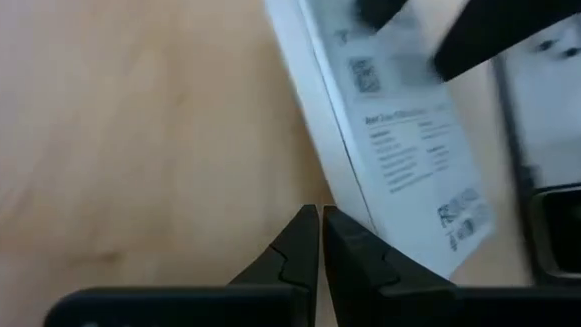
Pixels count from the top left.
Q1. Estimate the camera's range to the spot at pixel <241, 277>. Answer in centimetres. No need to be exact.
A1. Somewhere near 6 cm.

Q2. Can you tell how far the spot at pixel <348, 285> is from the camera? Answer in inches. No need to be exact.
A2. Close to 3 in.

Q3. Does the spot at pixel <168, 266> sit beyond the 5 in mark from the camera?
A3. no

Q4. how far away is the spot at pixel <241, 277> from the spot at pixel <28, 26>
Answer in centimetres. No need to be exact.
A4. roughly 10 cm

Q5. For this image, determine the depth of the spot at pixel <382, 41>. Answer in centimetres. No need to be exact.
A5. I'd estimate 13 cm.

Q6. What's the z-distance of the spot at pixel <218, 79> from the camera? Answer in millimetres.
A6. Maybe 122 mm.

